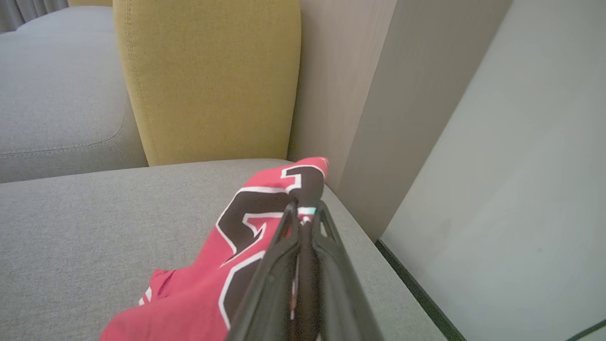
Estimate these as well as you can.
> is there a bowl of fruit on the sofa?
no, there's no bowl of fruit on it.
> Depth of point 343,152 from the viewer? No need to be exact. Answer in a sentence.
Its depth is about 39 centimetres.
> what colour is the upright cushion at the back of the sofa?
it's a mustard yellow.
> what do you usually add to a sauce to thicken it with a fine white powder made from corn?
cornstarch
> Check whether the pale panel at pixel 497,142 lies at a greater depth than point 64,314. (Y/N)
Y
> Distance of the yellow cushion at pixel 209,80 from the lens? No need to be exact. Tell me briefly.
38 centimetres or so.
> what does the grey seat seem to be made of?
woven fabric
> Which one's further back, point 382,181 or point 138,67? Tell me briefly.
Looks like point 382,181.
